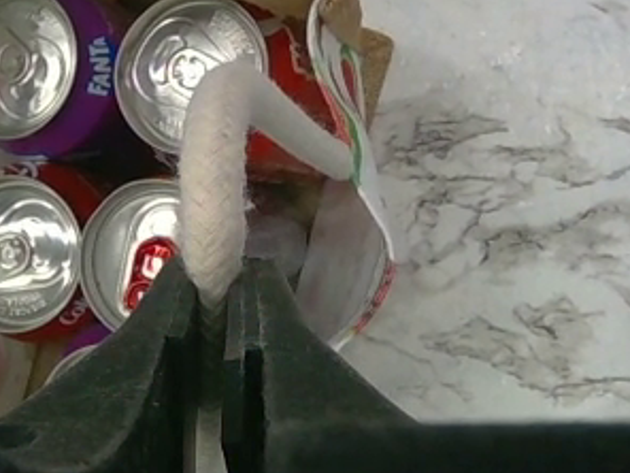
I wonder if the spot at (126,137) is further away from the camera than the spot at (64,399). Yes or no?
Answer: yes
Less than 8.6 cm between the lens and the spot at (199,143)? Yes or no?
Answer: no
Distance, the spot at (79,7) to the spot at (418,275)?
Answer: Looks like 18.6 cm.
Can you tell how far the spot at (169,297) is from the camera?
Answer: The camera is 12.0 cm from the spot at (169,297).
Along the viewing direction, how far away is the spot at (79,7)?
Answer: Depth: 27.8 cm.
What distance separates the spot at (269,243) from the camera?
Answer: The camera is 37.5 cm from the spot at (269,243).
